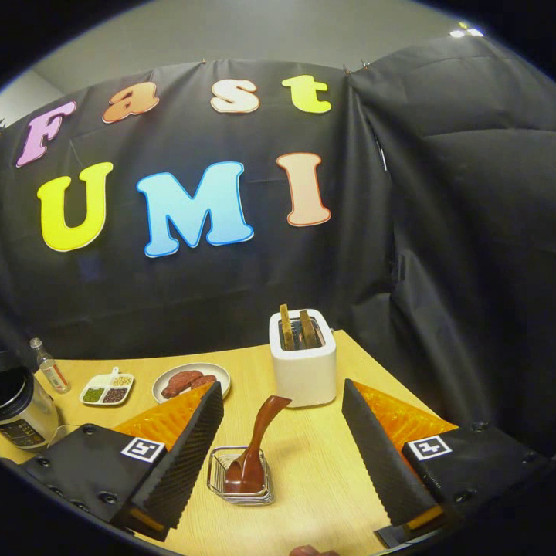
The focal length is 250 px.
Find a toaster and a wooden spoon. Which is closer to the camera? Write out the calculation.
Toaster: at (302, 367), depth ≈ 41.7 cm
Wooden spoon: at (255, 448), depth ≈ 24.1 cm
Compare the depths: 24.1 < 41.7
Closer: wooden spoon
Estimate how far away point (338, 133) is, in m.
0.813
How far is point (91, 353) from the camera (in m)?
0.663
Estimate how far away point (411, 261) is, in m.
0.802
